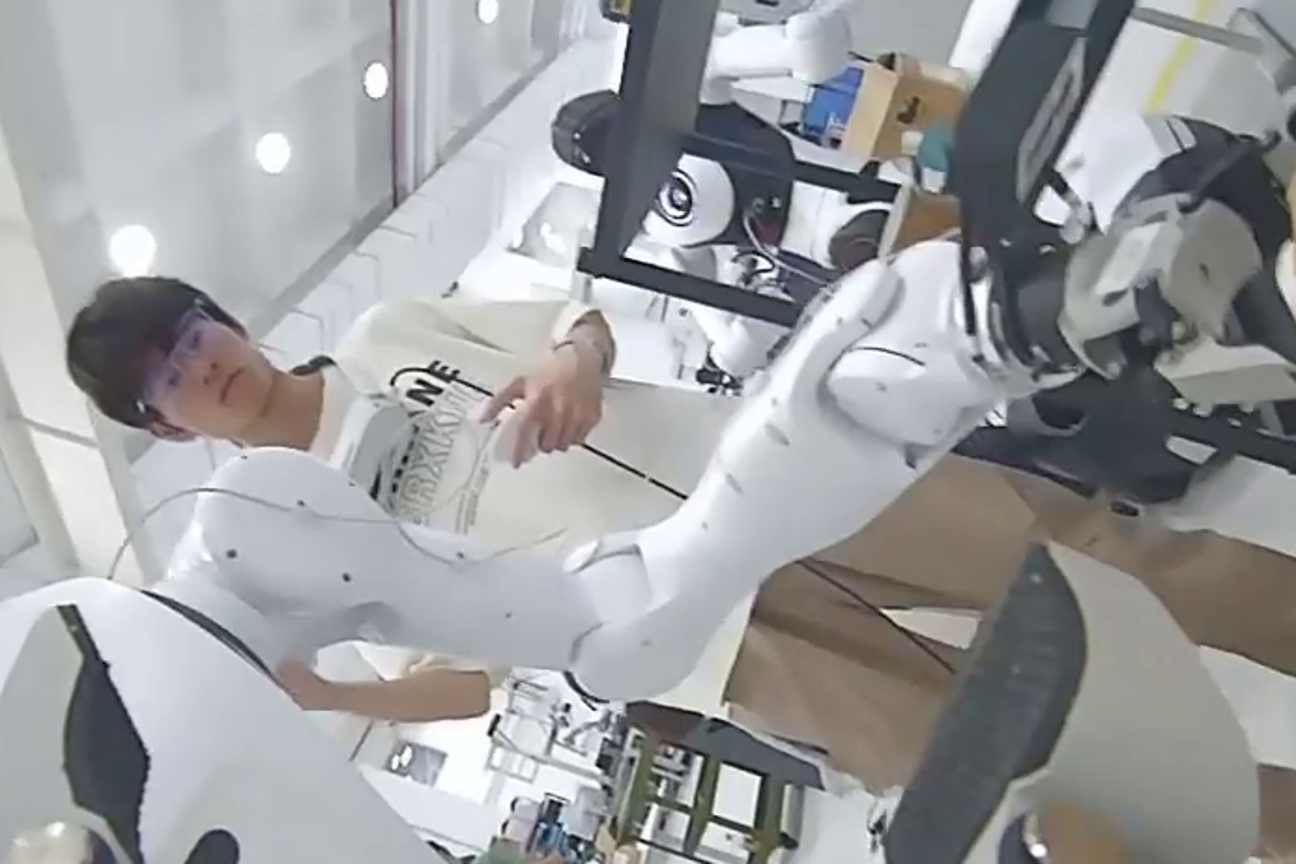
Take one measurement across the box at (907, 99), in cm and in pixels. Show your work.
Actual size ≈ 16.7 cm
Opposite edges: (892, 156), (918, 64)
Size in the image = √((918 − 892)² + (156 − 64)²) = 96 px
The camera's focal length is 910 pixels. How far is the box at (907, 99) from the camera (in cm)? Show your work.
Distance = focal length × actual size / size in the image = 910 × 16.7 / 96 = 158.3 cm
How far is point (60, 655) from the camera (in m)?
0.101
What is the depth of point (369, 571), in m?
0.606
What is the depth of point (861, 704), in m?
0.946
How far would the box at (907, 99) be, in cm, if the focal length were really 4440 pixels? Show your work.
Distance = focal length × actual size / size in the image = 4440 × 16.7 / 96 = 772.4 cm
